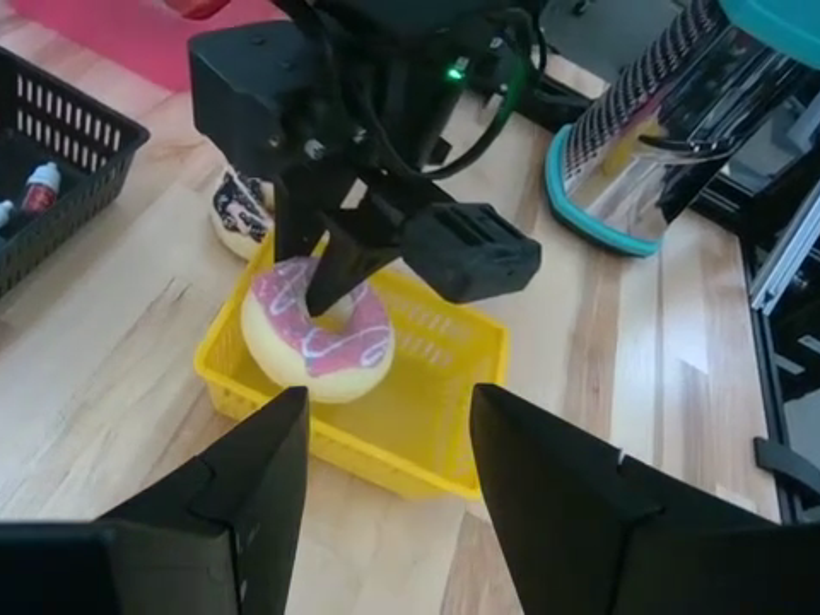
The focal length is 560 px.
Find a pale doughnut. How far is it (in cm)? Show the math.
Position in the image: (311, 357)
Endpoints: (244, 297), (388, 365)
Span in the image = sqrt((388 - 244)**2 + (365 - 297)**2) = 159 px
True span ~ 7.9 cm
Distance = focal length * true span / span in the image = 560 * 7.9 / 159 = 27.8 cm
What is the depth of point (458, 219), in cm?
20.2
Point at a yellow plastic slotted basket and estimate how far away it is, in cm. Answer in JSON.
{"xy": [417, 429], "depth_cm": 33.9}
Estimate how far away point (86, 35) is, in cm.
42.6
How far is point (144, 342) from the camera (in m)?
0.32
